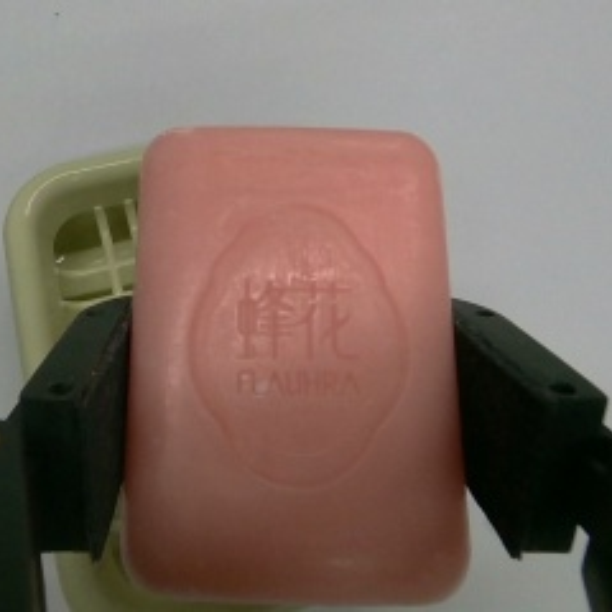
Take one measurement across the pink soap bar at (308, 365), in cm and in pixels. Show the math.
Actual size ≈ 4.9 cm
Edge pixels: (130, 361), (451, 369)
Apparent size = √((451 − 130)² + (369 − 361)²) = 321 px
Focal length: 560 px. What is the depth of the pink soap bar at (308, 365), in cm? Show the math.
Distance = focal length × actual size ÷ apparent size = 560 × 4.9 ÷ 321 = 8.5 cm
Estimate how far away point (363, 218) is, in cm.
8.6
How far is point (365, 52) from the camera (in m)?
0.207
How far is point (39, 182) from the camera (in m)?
0.147
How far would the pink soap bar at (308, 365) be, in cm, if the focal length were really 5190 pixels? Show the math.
Distance = focal length × actual size ÷ apparent size = 5190 × 4.9 ÷ 321 = 79.2 cm
